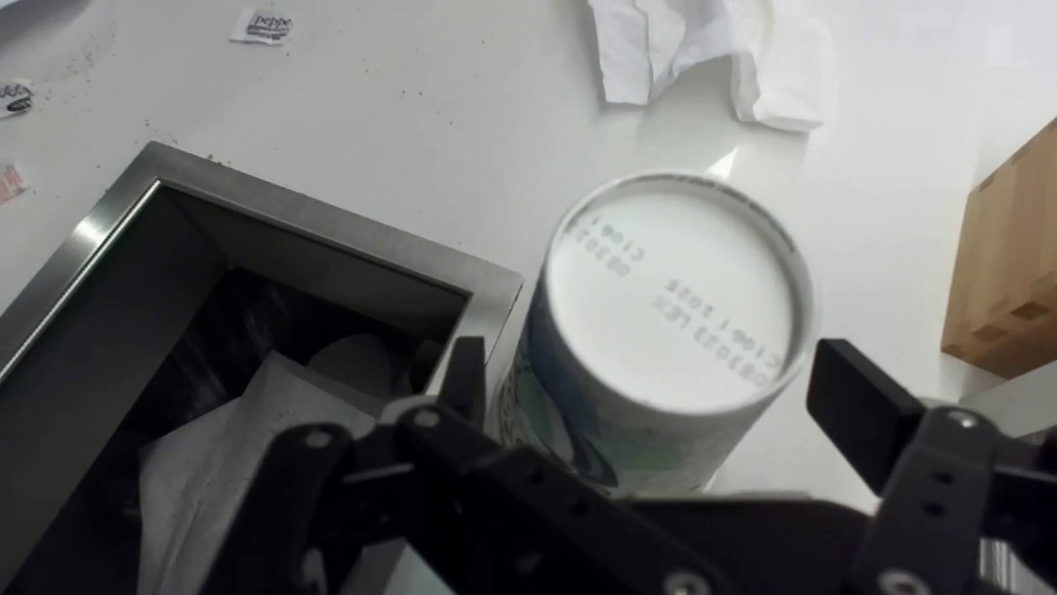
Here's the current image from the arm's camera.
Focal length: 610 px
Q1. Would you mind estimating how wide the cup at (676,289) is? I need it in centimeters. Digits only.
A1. 5.7

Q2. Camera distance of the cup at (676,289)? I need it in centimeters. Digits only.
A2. 13.0

